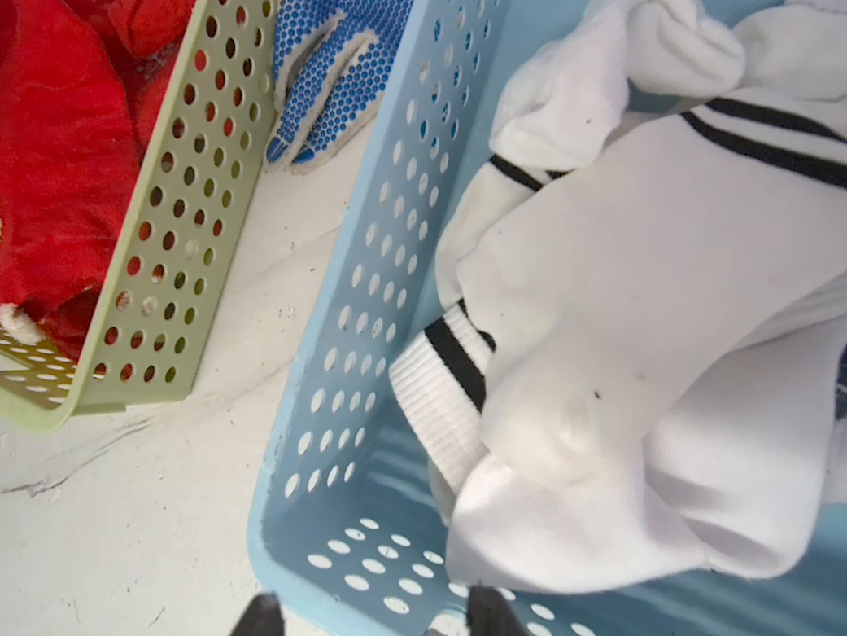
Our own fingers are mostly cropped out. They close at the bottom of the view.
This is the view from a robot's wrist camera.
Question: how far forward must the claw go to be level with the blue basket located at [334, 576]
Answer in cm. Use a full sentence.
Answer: The axial distance from the jaws to the blue basket located at [334, 576] is 6.4 cm.

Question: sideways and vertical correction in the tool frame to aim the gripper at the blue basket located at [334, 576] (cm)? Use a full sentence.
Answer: The alignment correction needed for the blue basket located at [334, 576] in the gripper's frame is 1.3 cm left and 6.8 cm down.

